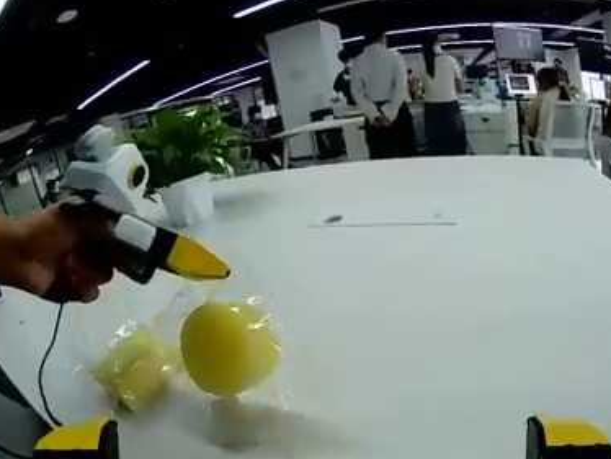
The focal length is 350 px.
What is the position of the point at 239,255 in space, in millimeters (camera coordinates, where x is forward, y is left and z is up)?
(645, 126, -48)

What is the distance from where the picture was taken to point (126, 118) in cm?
603.2

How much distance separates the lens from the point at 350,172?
1078 millimetres

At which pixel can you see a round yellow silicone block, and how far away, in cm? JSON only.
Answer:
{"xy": [229, 347], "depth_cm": 24.7}

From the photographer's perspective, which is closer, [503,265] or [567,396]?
[567,396]

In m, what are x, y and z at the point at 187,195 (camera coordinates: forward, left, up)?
(0.890, 0.319, 0.098)

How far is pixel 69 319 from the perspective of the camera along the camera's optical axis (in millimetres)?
560

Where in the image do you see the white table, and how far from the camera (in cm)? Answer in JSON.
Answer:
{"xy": [484, 329], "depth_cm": 31.3}

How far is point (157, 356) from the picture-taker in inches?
13.72

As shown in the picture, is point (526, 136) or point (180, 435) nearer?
point (180, 435)

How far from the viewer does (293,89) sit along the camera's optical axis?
5.792 metres

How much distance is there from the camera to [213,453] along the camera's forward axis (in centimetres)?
24.4

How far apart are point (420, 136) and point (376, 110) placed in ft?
2.194

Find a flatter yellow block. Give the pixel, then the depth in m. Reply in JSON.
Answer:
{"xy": [133, 368], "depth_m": 0.323}

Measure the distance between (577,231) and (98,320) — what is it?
0.849m

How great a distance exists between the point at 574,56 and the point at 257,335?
819.5cm

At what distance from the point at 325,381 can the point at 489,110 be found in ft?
10.338

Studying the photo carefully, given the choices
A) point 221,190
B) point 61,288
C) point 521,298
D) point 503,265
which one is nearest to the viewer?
point 61,288

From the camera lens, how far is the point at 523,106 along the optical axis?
2745mm

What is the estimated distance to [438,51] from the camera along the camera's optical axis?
2385mm
